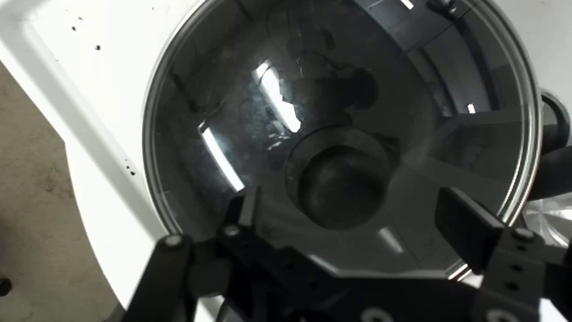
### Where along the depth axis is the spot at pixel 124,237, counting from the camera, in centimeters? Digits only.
38.6

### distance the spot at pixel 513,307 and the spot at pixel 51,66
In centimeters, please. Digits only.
39.4

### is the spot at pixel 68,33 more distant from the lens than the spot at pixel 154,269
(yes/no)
Yes

